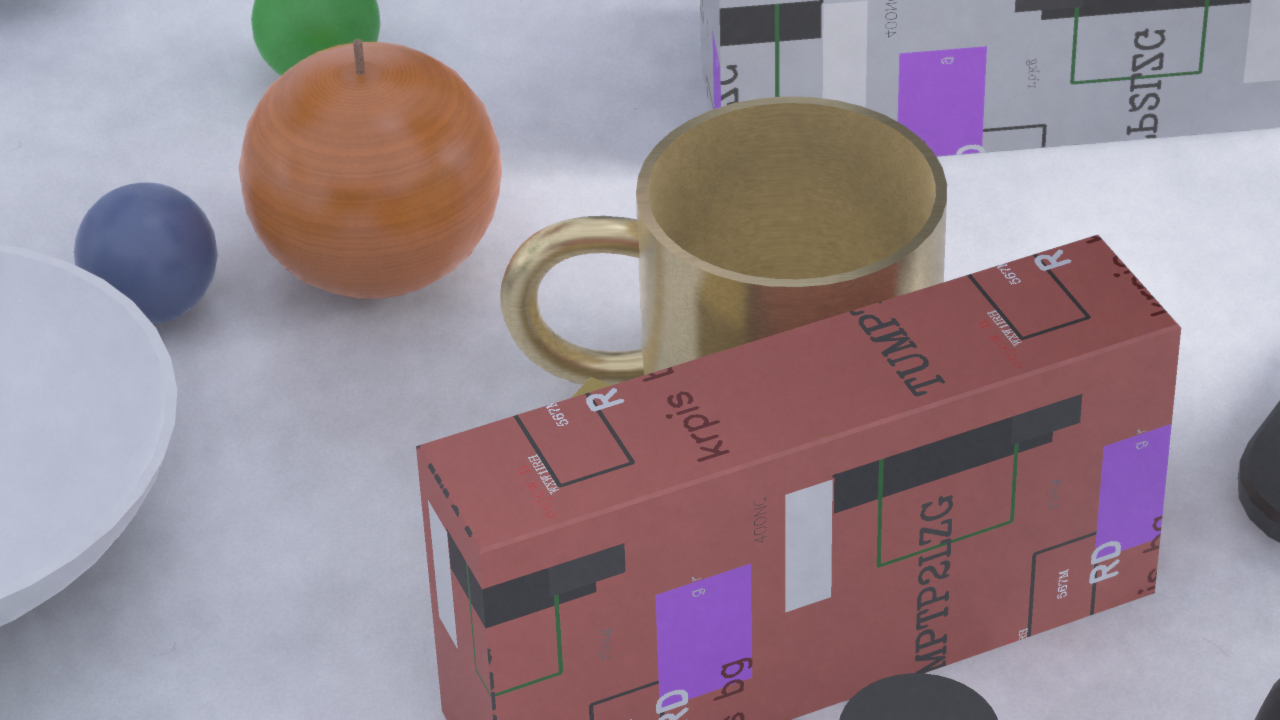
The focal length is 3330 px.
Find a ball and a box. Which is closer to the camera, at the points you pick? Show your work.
Ball: at (149, 248), depth ≈ 91.4 cm
Box: at (810, 504), depth ≈ 77.3 cm
Compare the depths: 77.3 < 91.4
Answer: box
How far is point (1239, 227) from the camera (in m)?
0.960
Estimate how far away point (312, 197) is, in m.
0.904
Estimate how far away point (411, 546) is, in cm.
86.9
